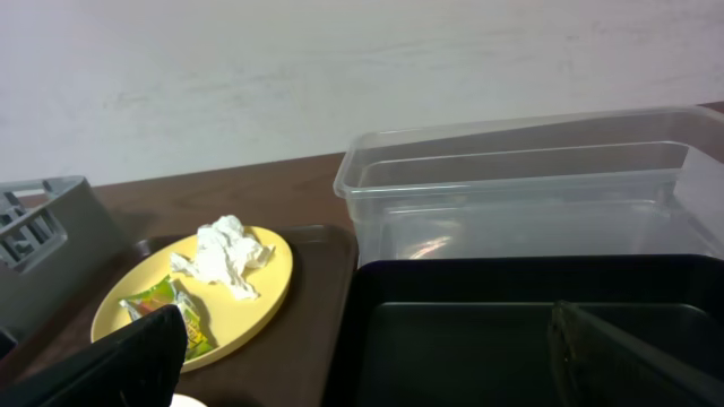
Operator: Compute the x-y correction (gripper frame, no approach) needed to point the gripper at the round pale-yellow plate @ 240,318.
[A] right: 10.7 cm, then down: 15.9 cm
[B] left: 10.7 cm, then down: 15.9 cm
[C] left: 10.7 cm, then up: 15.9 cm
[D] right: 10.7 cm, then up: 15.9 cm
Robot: B
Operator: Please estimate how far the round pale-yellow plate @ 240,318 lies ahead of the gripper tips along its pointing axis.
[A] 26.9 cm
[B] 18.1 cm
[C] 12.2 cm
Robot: B
